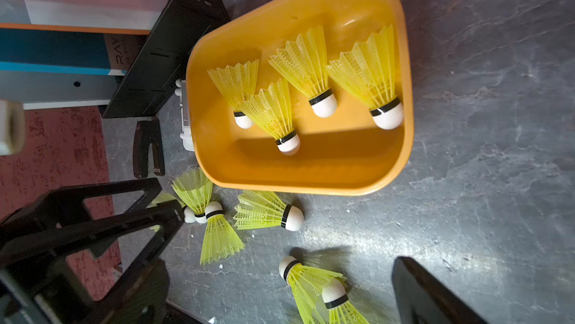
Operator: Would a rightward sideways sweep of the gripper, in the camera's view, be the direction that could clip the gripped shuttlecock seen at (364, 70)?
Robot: Yes.
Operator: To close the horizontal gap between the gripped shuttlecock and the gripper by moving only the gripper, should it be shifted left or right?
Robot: Right.
